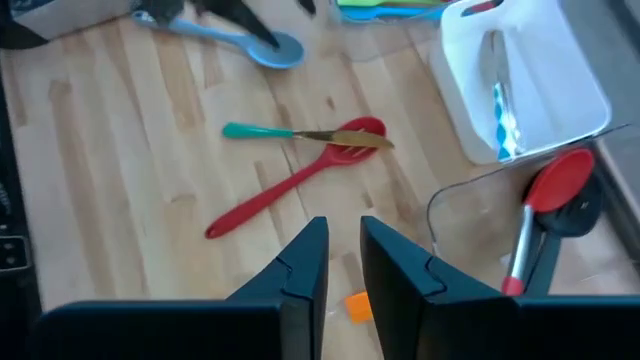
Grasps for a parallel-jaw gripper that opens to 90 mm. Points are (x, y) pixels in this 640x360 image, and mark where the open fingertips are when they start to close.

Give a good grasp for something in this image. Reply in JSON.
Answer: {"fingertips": [[290, 169], [302, 193]]}

